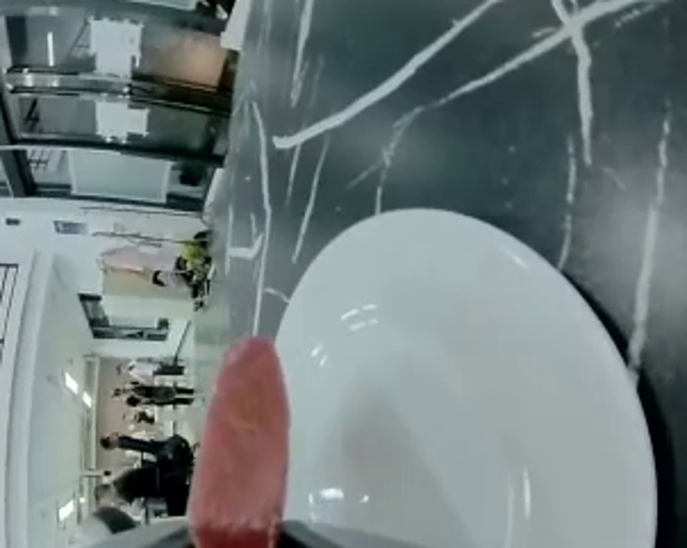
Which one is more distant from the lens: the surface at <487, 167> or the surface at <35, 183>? surface at <35, 183>
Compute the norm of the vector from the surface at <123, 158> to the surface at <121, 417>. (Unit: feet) 14.0
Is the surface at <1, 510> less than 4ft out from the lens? No
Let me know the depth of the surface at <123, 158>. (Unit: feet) 11.9
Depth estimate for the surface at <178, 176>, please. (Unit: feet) 13.8
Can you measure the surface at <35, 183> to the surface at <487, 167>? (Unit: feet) 17.4
